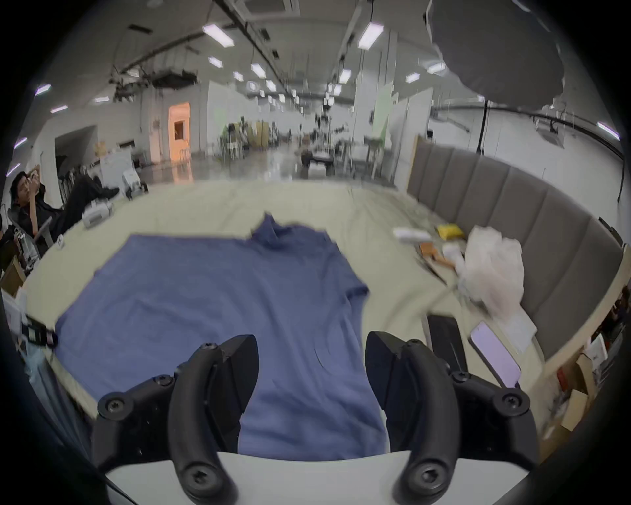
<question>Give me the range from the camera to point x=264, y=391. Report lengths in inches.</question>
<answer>Around 7 in</answer>
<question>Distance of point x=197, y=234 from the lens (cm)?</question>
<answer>Around 46 cm</answer>
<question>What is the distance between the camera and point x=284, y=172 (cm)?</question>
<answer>Around 345 cm</answer>
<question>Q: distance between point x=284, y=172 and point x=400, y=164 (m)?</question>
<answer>Around 2.18 m</answer>
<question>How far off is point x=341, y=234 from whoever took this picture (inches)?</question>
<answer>Around 21 in</answer>
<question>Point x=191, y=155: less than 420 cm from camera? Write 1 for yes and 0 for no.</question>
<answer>0</answer>
